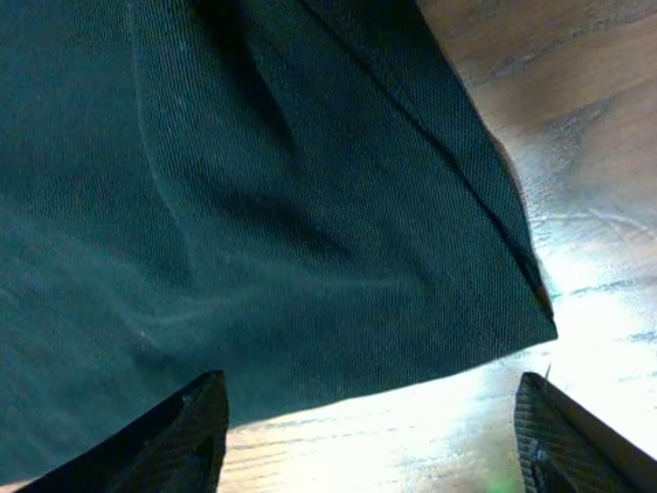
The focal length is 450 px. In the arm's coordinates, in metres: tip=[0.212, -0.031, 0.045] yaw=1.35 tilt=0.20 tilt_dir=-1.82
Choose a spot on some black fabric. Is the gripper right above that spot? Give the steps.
Black fabric: at (229, 203)
Spot straight below the gripper: (408, 277)
Error right in the picture ≈ -0.059 m
Error up in the picture ≈ 0.023 m
Picture right, in the arm's axes = (cos(yaw), sin(yaw)) = (cos(1.35), sin(1.35)) = (0.219, 0.976)
Picture up, in the arm's axes = (-sin(yaw), cos(yaw)) = (-0.976, 0.219)
Move = error right × picture right + error up × picture up = -0.059 × (0.219, 0.976) + 0.023 × (-0.976, 0.219) = (-0.035, -0.053) m
Goal = tip + move = (0.212, -0.031) + (-0.035, -0.053) = (0.177, -0.084) m
Length of the move = √((-0.035)² + (-0.053)²) = 0.064 m
Lined up (within 0.02 m)? 0.064 ≥ 0.02, so no
